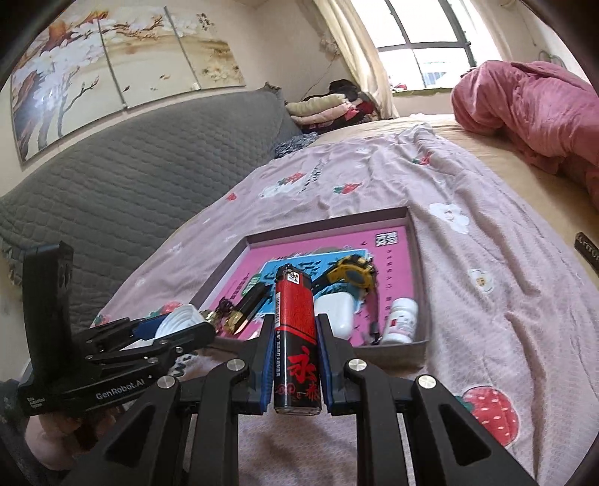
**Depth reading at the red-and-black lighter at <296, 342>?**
10.0 cm

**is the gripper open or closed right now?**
closed around an object

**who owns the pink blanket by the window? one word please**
unknown

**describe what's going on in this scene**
a gripper is holding up a red and black item over a bed with a strawberry-patterned cover. behind it there's a shallow box with a pink inside holding a few small things, like a white case and a little white bottle. further back are a grey padded headboard, folded clothes, a pink blanket and a bright window.

